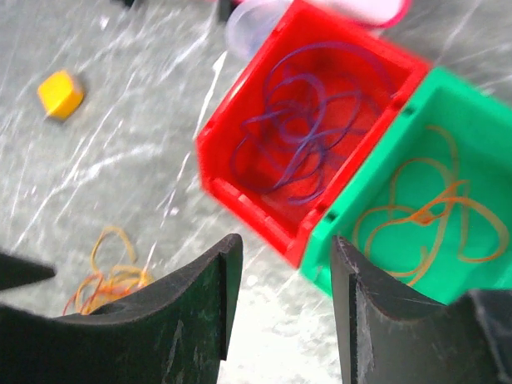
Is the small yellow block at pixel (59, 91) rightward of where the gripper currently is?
no
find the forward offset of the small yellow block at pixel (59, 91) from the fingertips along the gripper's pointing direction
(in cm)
28.0
